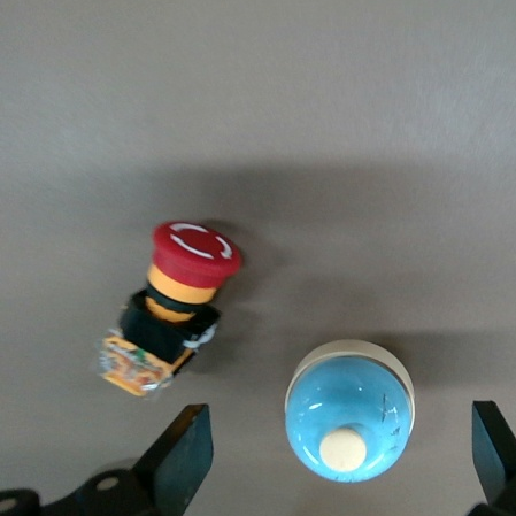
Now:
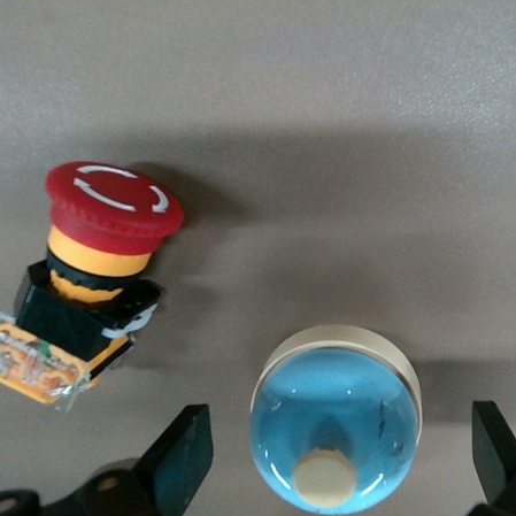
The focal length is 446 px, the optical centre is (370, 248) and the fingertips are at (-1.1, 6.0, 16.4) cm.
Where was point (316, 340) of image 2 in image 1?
[336, 351]
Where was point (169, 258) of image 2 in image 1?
[226, 289]
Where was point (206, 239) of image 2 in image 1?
[255, 275]
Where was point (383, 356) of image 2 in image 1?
[385, 363]
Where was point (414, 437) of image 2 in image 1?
[408, 421]
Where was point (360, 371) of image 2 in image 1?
[368, 374]
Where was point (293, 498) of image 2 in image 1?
[318, 468]
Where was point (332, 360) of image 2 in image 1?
[348, 365]
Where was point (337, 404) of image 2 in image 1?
[351, 397]
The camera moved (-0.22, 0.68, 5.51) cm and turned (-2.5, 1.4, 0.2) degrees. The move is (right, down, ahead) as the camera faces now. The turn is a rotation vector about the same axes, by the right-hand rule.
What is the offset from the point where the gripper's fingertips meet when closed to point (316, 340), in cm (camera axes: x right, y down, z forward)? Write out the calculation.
Same point in image 1: (336, 351)
Lens distortion: small, but there's too little parallax to triangulate reliably
Depth by eye ≈ 15.9 cm
Right of the camera = (x - centre x) × depth / focal length = (316 - 370) × 15.9 / 446 = -1.9 cm
Down from the camera = (y - centre y) × depth / focal length = (340 - 248) × 15.9 / 446 = 3.3 cm
From the fingertips = (right, down, depth) - fingertips = (-1.9, 3.3, 15.9) - (-1.1, 6.0, 16.4) = (-0.8, -2.7, -0.5) cm
Between the fingers? no
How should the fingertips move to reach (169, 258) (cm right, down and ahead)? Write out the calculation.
Same point in image 1: (226, 289)
Lens distortion: small
With the camera's turn undone = (226, 289) rotated by (2.5, -1.4, -0.2) degrees = (214, 270)
Disparity in x = 214 - 169 = 45 px
Pixels from centre = 214 - 370 = -156 px
Depth = (focal length × move right - pixels from centre × move ahead) / disparity = (446 × (-0.22) - (-156) × 5.51) / 45 = (-98.12 - (-859.56)) / 45 = 761.44 / 45 = 16.9 cm
Right of the camera = (x - centre x) × depth / focal length = (169 - 370) × 16.9 / 446 = -7.6 cm
Down from the camera = (y - centre y) × depth / focal length = (258 - 248) × 16.9 / 446 = 0.4 cm
From the fingertips = (right, down, depth) - fingertips = (-7.6, 0.4, 16.9) - (-1.1, 6.0, 16.4) = (-6.5, -5.6, 0.5) cm
Between the fingers? no
